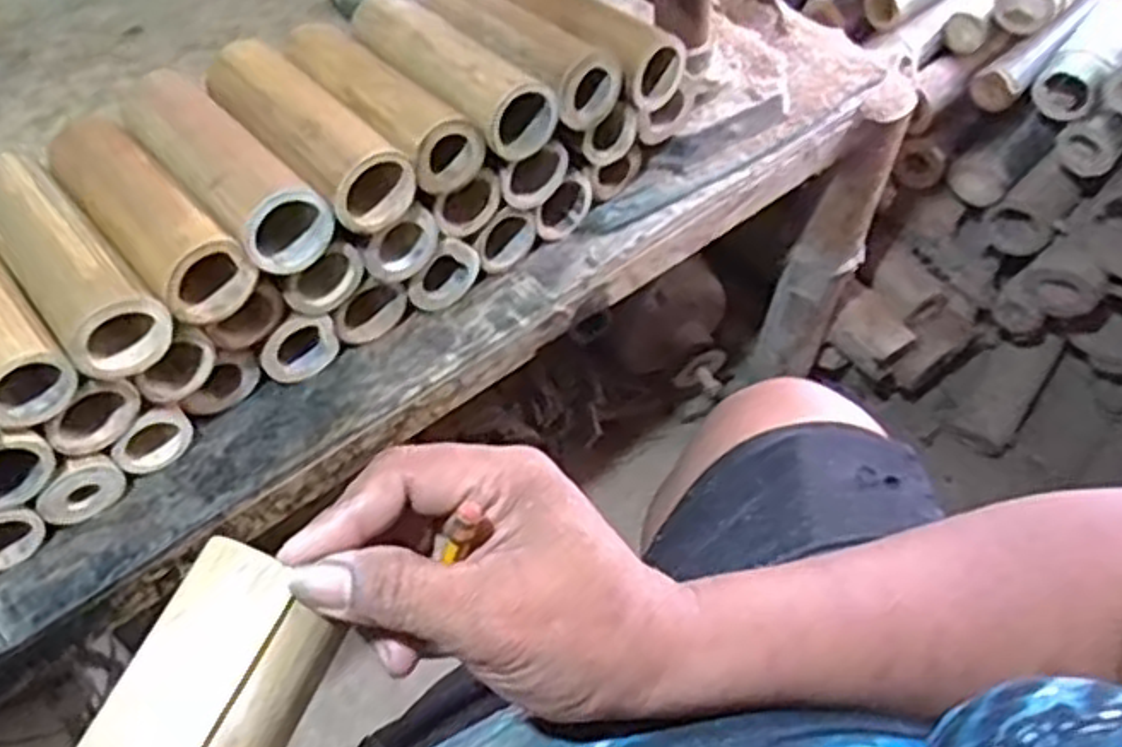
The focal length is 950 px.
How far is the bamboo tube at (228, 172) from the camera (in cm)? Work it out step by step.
Endpoints: (139, 81), (317, 260)
True size ~ 16.1 cm
Size in the image = sqrt((317 - 139)**2 + (260 - 81)**2) = 252 px
Distance = focal length * true size / size in the image = 950 * 16.1 / 252 = 60.7 cm
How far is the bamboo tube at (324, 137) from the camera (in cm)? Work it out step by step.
Endpoints: (226, 45), (402, 215)
True size ~ 16.0 cm
Size in the image = sqrt((402 - 226)**2 + (215 - 45)**2) = 245 px
Distance = focal length * true size / size in the image = 950 * 16.0 / 245 = 62.0 cm
